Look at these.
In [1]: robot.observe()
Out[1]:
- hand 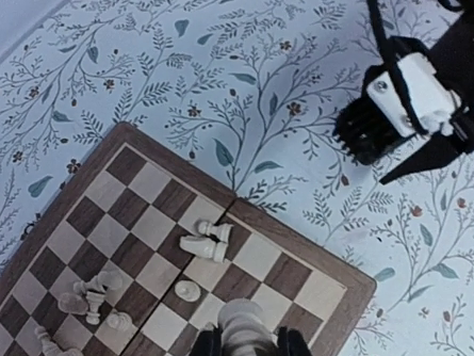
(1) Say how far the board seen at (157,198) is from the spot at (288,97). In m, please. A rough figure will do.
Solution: 0.18 m.
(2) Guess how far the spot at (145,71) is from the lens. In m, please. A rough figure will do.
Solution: 0.40 m.
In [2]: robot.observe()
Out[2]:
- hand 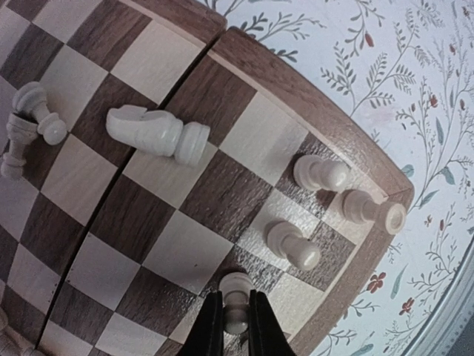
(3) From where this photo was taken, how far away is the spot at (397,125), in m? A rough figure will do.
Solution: 0.15 m.
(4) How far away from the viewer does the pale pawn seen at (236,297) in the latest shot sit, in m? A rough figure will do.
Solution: 0.09 m.
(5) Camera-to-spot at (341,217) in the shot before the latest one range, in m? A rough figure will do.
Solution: 0.33 m.
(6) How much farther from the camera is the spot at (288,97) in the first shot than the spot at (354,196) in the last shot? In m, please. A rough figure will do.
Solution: 0.27 m.
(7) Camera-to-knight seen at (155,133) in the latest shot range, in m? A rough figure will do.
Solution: 0.08 m.
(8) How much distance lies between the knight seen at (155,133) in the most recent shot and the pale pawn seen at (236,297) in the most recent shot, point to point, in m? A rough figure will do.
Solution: 0.07 m.
